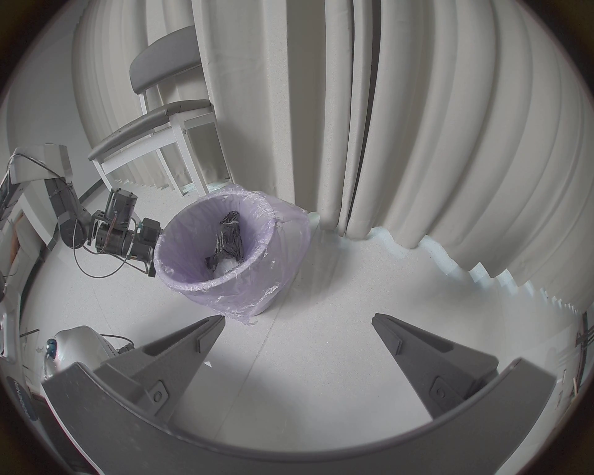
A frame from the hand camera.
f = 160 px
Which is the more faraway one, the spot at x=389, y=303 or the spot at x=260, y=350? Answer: the spot at x=389, y=303
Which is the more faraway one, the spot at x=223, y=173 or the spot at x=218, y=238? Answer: the spot at x=223, y=173
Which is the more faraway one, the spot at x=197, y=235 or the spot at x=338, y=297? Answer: the spot at x=338, y=297
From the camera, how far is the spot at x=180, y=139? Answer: ~30.8 centimetres
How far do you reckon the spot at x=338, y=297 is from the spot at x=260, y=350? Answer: ~24.7 centimetres
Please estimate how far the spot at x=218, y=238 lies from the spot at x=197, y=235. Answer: ~4.8 centimetres
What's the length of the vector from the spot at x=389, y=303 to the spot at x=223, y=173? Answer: ~93.8 centimetres
